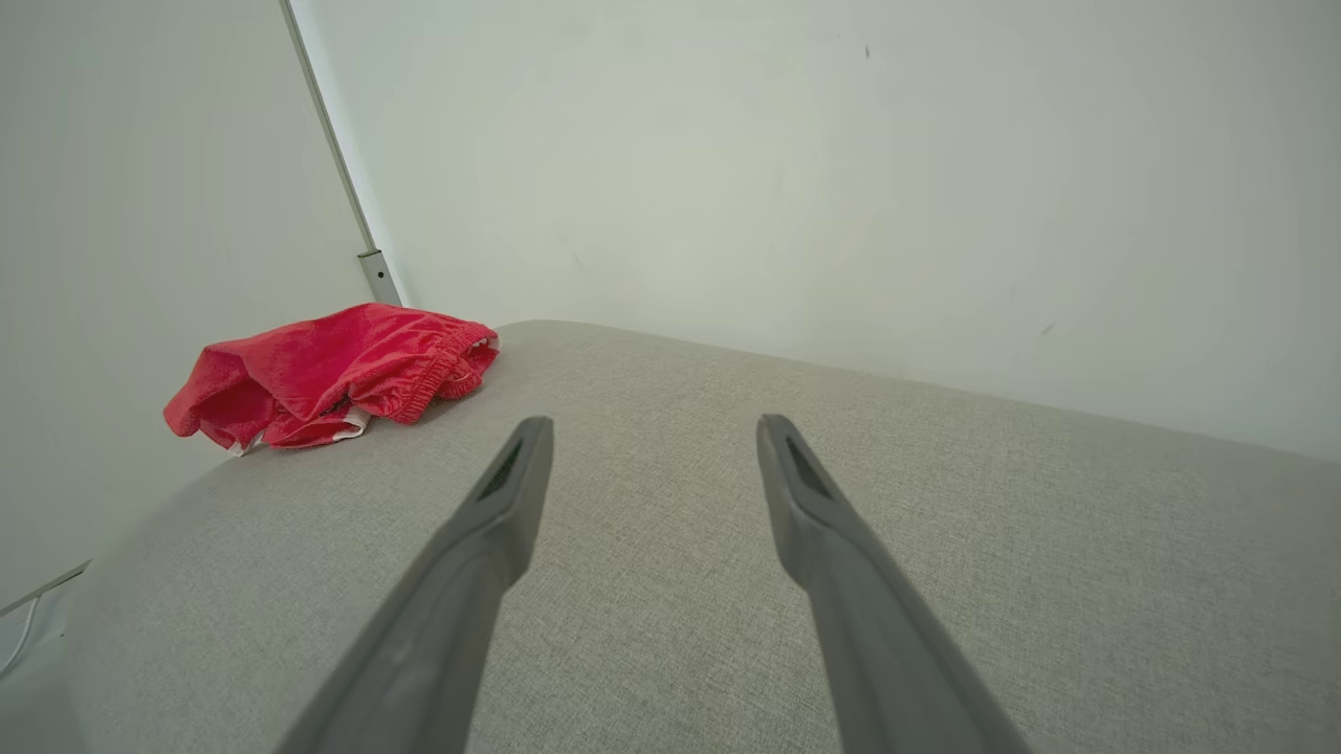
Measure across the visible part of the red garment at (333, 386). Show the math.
True span: about 10.1 cm
Endpoints: (317, 320), (345, 436)
Span in the image = sqrt((345 - 317)^2 + (436 - 320)^2) = 119 px
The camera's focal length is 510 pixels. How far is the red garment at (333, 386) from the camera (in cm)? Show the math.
Depth = focal length * true span / span in the image = 510 * 10.1 / 119 = 43.3 cm
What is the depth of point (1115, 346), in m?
0.43
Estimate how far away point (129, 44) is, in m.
0.66
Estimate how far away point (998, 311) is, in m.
0.47
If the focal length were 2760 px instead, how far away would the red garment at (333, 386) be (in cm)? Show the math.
Depth = focal length * true span / span in the image = 2760 * 10.1 / 119 = 234.3 cm
